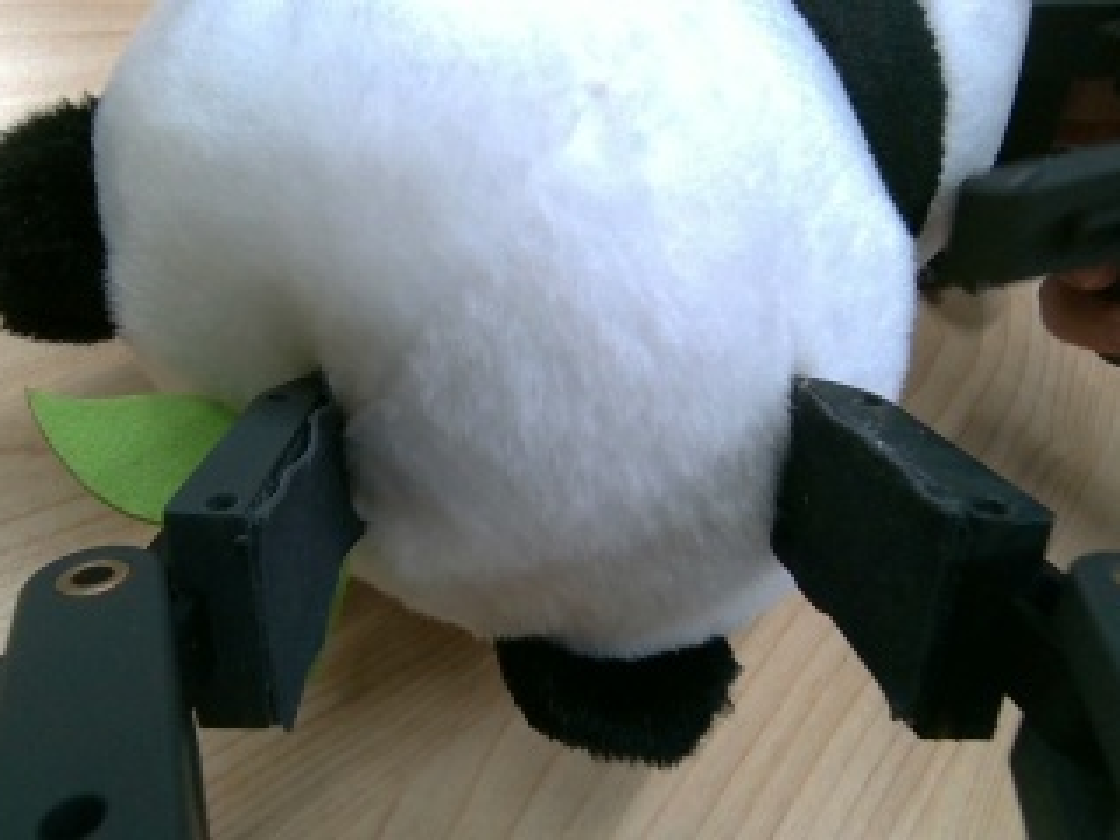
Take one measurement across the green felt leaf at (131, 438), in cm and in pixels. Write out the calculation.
Real span ≈ 2.1 cm
Opposite edges: (130, 515), (133, 396)
Apparent span = √((133 - 130)² + (515 - 396)²) = 119 px
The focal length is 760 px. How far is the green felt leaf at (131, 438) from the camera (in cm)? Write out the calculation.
Depth = focal length · real span / apparent span = 760 · 2.1 / 119 = 13.4 cm
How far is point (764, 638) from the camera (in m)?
0.180
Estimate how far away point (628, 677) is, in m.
0.124
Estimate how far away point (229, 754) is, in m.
0.124
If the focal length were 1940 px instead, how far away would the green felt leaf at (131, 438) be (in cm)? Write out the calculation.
Depth = focal length · real span / apparent span = 1940 · 2.1 / 119 = 34.2 cm
